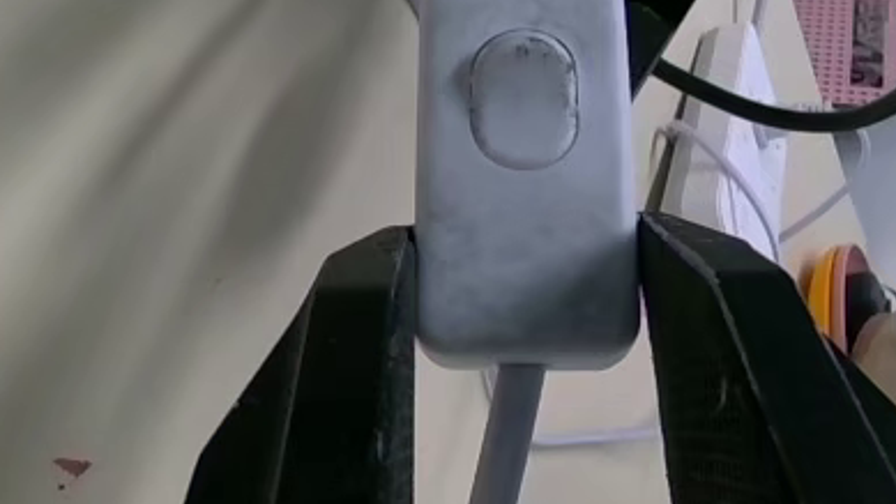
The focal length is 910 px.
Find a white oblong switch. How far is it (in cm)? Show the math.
Position in the image: (521, 146)
Edges: (522, 31), (522, 169)
Size in the image = 169 − 31 = 138 px
Physical size ≈ 1.5 cm
Distance = focal length × physical size / size in the image = 910 × 1.5 / 138 = 9.9 cm
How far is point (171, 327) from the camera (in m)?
0.174
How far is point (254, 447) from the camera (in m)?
0.066
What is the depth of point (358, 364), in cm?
7.1
